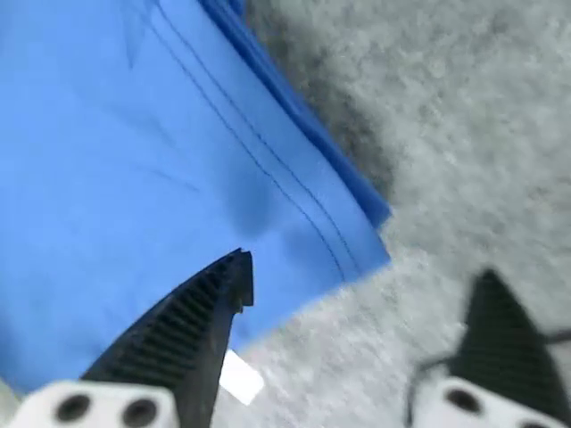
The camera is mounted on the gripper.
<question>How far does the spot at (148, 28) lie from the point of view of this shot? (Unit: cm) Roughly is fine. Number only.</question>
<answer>13</answer>
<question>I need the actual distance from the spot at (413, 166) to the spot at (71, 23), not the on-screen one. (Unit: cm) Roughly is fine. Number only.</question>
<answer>12</answer>
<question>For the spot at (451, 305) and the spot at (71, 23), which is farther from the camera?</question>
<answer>spot at (451, 305)</answer>
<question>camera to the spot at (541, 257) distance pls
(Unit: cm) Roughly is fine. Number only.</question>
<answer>14</answer>
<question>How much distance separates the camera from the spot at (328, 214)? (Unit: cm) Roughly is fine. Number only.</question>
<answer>14</answer>
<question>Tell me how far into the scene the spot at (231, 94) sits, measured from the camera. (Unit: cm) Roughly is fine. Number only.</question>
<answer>13</answer>
